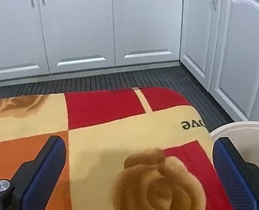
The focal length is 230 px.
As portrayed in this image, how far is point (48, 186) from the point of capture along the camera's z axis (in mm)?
93

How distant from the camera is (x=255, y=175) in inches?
3.17

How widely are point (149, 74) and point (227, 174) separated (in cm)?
147.2

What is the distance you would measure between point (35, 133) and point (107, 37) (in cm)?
118.7

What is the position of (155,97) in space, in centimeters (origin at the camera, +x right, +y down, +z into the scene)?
(4.6, -1.3, 40.5)

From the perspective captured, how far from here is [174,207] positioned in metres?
0.231

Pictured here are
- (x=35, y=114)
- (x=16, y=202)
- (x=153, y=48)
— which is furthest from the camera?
(x=153, y=48)

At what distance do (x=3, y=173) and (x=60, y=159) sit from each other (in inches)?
8.45

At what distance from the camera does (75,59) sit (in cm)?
146.4

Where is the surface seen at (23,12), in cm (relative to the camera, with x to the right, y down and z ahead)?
(-65.1, -54.8, 121.0)

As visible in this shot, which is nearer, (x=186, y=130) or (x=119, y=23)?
(x=186, y=130)

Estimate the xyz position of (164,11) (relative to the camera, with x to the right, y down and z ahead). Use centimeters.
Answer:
(22.6, -60.1, 138.4)

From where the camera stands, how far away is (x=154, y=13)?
1379 mm

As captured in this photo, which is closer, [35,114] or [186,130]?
[186,130]

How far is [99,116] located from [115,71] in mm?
1228

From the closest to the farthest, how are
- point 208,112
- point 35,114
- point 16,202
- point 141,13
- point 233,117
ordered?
point 16,202 < point 35,114 < point 233,117 < point 208,112 < point 141,13

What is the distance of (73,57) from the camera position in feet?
4.769

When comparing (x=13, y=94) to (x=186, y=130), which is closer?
(x=186, y=130)

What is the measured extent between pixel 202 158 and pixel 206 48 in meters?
1.039

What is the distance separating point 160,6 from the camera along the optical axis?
1.357m

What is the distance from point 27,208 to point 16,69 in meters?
1.548

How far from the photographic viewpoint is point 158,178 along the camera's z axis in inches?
10.42

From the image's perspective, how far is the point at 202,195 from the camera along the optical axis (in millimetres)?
239
